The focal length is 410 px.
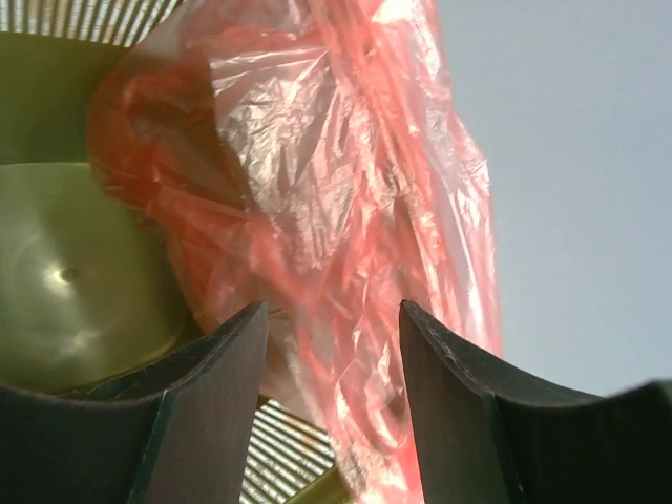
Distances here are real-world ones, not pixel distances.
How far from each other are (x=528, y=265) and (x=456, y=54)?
277 mm

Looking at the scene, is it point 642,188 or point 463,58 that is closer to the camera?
point 642,188

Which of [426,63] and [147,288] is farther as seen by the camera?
[147,288]

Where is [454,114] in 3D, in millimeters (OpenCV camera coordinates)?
(53, -64, 184)

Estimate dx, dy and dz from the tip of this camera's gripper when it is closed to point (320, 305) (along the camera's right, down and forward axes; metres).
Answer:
(-0.005, 0.001, 0.026)

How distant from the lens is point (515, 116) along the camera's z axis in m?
0.478

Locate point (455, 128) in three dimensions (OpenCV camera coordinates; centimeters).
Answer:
(5.3, -5.7, 18.4)

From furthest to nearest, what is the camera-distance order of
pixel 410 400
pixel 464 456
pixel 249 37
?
pixel 249 37 > pixel 410 400 > pixel 464 456

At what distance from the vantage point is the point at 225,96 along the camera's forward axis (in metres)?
0.157

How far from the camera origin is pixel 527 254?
1.688 ft

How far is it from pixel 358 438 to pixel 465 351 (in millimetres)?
110

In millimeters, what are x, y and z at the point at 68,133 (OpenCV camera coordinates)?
(-205, -94, 312)

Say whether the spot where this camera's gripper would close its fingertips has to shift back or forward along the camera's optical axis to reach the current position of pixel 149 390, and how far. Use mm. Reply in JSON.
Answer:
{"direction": "back", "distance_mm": 78}

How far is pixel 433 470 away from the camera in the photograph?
9.8 cm

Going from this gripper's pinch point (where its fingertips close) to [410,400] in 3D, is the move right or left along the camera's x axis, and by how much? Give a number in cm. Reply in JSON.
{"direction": "right", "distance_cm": 2.4}

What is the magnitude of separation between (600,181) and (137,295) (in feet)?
1.621

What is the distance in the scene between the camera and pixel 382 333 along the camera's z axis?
0.595 feet

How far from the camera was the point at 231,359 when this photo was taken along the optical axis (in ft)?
0.321

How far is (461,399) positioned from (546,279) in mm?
491

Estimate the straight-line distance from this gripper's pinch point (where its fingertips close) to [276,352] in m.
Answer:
0.046

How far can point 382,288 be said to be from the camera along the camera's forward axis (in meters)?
0.178

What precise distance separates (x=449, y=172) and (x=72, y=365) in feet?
1.195

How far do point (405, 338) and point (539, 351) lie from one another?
0.481 m

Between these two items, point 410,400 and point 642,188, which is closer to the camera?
point 410,400

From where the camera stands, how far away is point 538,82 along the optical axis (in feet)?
1.483

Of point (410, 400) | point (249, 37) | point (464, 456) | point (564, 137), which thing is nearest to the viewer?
point (464, 456)

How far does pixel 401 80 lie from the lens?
17.3 centimetres
